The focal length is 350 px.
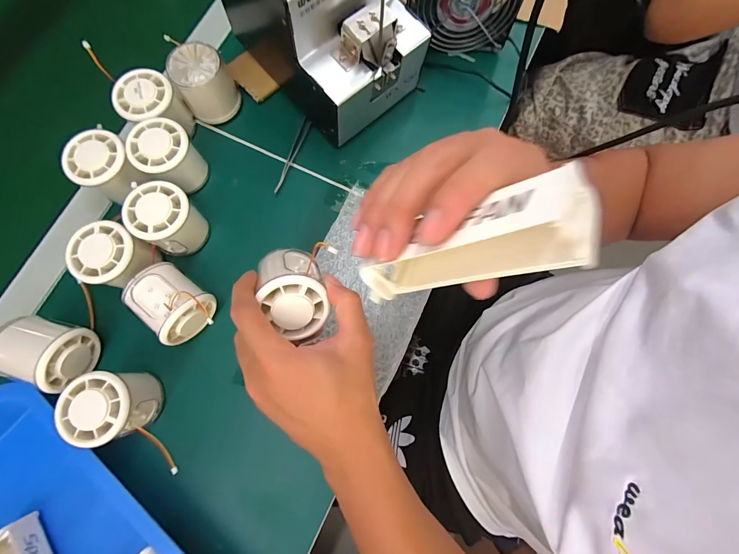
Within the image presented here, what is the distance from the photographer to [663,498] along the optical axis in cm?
18.2

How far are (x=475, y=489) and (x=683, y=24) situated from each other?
0.64 m

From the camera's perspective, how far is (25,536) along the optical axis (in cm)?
29.3

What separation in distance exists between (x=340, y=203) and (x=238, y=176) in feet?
0.39

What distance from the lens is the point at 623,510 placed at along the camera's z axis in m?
0.19

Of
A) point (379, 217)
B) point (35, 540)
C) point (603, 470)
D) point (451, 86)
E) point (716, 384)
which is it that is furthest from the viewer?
point (451, 86)

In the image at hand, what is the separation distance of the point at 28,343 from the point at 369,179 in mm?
356

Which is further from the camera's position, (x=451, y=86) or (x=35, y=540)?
(x=451, y=86)

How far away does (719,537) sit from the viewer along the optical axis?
0.15m

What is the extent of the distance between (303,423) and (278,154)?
0.29 meters

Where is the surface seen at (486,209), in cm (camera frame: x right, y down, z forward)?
(4.6, -2.7, 13.9)

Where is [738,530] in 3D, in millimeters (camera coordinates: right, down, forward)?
(160, 110, 152)

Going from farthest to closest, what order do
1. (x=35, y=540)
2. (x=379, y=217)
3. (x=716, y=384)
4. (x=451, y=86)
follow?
1. (x=451, y=86)
2. (x=35, y=540)
3. (x=716, y=384)
4. (x=379, y=217)

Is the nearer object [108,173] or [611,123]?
[108,173]

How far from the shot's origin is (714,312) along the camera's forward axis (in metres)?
0.20

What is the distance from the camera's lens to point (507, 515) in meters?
0.40

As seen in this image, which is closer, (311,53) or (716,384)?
(716,384)

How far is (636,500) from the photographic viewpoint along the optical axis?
0.19m

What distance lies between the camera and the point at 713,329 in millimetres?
199

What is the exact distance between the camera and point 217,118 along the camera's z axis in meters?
0.39

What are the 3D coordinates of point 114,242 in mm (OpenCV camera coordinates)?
(-228, -30, 313)

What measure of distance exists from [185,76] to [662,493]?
1.619ft

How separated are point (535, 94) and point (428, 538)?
765 mm
